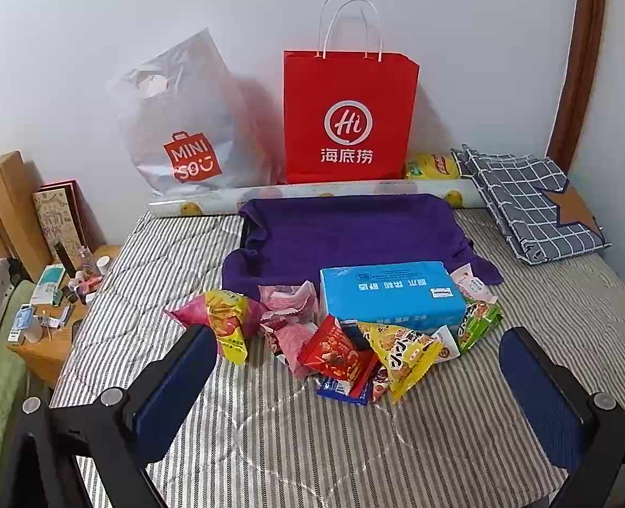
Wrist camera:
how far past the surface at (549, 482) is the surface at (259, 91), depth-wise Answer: 406 mm.
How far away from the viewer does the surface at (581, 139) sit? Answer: 594 mm.
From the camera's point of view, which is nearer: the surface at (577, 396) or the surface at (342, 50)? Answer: The surface at (577, 396).
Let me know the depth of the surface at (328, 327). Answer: 313 mm.
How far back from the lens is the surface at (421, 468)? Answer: 251 mm.
